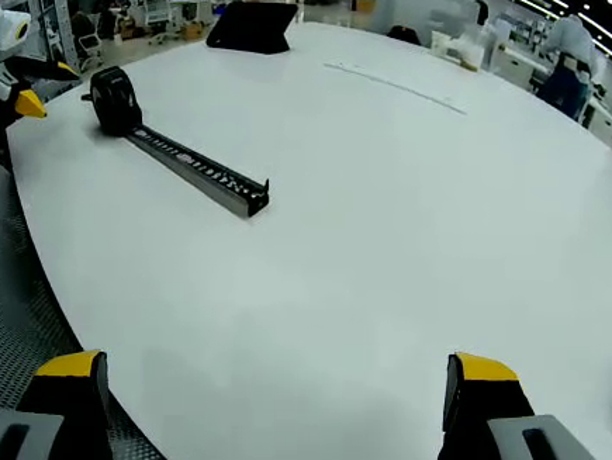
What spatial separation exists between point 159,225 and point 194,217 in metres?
0.03

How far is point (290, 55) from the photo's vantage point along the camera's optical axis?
56.0 cm

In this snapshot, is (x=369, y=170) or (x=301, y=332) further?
(x=369, y=170)

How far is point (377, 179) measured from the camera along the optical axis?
27.1 centimetres

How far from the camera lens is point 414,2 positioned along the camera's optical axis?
88.3 centimetres

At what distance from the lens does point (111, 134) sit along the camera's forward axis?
310 mm

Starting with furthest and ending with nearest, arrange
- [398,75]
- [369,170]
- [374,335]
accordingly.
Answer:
1. [398,75]
2. [369,170]
3. [374,335]

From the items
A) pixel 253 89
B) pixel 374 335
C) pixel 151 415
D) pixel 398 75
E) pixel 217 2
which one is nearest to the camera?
pixel 151 415

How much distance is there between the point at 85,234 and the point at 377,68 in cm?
58.4

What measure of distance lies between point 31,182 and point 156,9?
4.51m

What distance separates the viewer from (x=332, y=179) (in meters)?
0.27

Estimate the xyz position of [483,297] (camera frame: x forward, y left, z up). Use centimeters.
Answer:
(19.0, -13.2, -5.1)

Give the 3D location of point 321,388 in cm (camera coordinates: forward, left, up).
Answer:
(14.6, -1.0, -8.6)

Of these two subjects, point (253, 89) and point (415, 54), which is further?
point (415, 54)

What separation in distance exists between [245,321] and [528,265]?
240 millimetres

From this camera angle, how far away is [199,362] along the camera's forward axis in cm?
14.9

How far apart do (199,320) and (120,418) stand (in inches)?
3.14

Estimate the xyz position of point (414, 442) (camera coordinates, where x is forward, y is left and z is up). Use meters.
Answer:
(0.125, -0.062, -0.116)

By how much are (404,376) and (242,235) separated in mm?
146

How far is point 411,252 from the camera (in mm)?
215

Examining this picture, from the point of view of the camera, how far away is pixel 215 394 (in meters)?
0.14

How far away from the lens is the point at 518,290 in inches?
7.65

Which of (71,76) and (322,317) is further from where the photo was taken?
(71,76)
